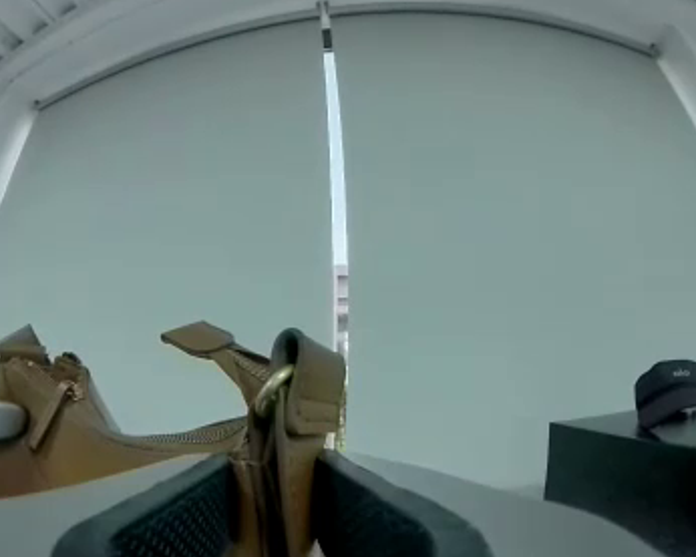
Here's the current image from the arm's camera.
How far does the camera sit from the spot at pixel x=528, y=463? No need to be exact.
Answer:
about 26 inches
How far does the camera sit from the spot at pixel x=171, y=236? No need to be exact.
Answer:
about 33 inches
How far does the camera sit from the spot at pixel x=475, y=93? No need to be exact.
Answer:
about 38 inches
How far does the camera sit from the spot at pixel x=387, y=47? No need to be exact.
Answer:
about 41 inches
How far does the camera sit from the spot at pixel x=194, y=403? No need to be exact.
Answer:
about 28 inches
How far does the camera sit from the spot at pixel x=562, y=294? No need to be exact.
Answer:
about 31 inches
How long would a straight line from the spot at pixel x=375, y=537 to the spot at pixel x=562, y=294 be? No need to be exact.
Answer:
about 36 inches
does the spot at pixel x=375, y=537 sit further than 6 inches away from the lens
Answer:
no
